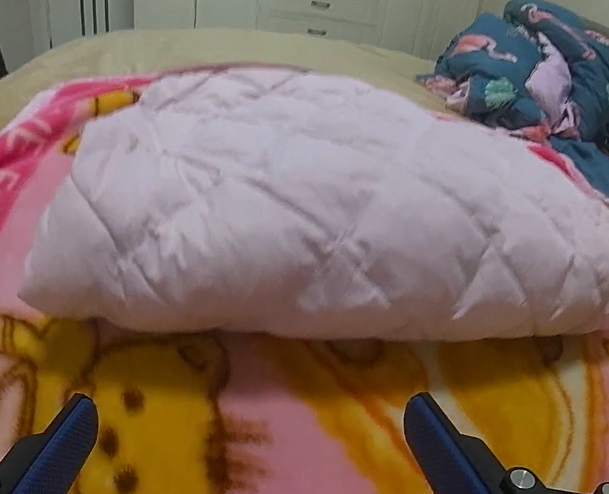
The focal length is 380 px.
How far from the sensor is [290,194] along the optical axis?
0.620 feet

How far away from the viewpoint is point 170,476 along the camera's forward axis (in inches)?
5.94

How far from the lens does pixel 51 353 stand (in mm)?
183

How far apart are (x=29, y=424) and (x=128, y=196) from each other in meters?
0.136

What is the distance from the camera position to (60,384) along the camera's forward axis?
17.0 cm

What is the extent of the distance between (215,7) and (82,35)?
1.265 m

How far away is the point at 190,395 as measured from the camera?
18.8 centimetres

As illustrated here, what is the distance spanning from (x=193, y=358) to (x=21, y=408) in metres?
0.108

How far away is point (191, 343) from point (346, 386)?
9.8 cm

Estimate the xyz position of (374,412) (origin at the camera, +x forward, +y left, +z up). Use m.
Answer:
(0.206, -0.044, -0.096)

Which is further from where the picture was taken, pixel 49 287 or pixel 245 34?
pixel 245 34

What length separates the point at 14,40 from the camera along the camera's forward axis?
190.2 cm

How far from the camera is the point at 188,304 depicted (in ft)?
0.560

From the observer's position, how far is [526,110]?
2.537 feet

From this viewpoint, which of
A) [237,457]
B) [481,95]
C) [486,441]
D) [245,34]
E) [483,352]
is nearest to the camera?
[237,457]

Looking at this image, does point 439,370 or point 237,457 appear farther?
point 439,370

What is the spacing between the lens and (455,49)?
0.996m

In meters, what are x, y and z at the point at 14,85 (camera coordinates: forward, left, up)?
(0.624, 0.642, 0.408)

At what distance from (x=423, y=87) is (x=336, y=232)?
1.016m

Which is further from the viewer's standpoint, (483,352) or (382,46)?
(382,46)

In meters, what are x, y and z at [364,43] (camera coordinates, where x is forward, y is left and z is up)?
(2.362, -0.462, 1.439)

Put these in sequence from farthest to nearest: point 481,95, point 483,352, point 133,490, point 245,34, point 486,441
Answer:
point 245,34 > point 481,95 > point 483,352 > point 486,441 > point 133,490

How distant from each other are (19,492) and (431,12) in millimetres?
2994
